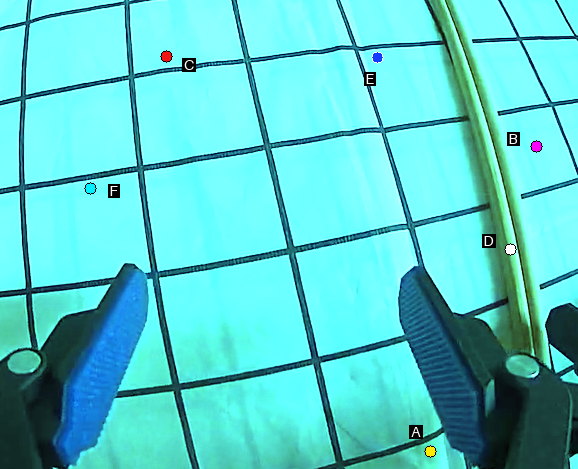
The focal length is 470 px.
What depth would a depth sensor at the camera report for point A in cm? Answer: 15.0cm
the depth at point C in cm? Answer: 17.0cm
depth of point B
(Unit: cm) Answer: 18.6cm
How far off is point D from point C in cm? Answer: 15.7cm
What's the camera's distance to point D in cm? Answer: 16.7cm
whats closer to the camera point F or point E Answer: point F
